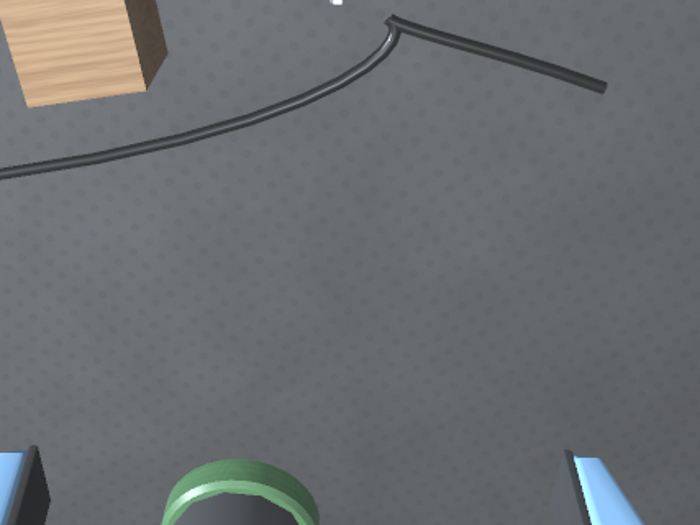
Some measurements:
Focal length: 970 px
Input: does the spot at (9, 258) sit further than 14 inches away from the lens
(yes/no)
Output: yes
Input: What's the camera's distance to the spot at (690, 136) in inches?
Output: 17.6 inches
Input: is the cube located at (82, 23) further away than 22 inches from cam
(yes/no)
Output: no
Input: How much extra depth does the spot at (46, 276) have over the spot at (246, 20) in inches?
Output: 2.6 inches
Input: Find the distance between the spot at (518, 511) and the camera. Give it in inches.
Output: 22.1 inches
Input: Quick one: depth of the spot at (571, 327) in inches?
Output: 19.6 inches
